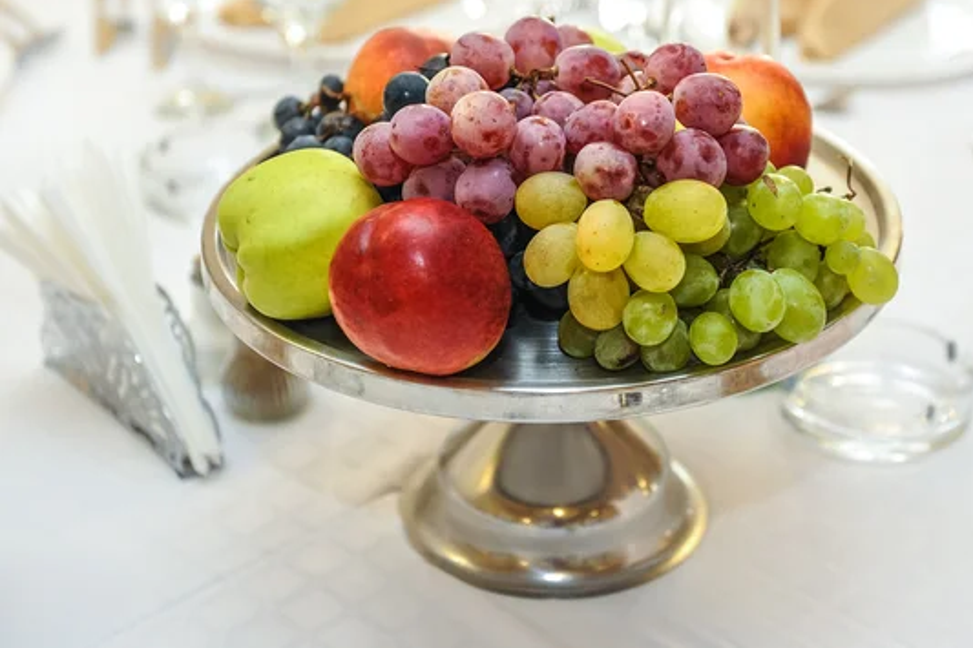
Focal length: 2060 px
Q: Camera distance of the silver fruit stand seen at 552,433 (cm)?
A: 95.7 cm.
